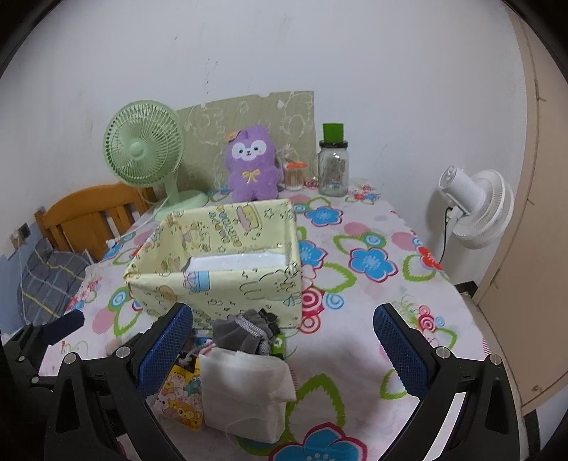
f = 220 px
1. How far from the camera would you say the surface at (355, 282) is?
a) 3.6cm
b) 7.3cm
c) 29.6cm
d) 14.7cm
c
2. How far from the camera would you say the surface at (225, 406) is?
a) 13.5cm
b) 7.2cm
a
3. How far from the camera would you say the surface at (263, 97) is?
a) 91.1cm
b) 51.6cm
b
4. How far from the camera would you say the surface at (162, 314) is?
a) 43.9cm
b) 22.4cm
b
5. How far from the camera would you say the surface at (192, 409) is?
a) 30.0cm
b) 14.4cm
b
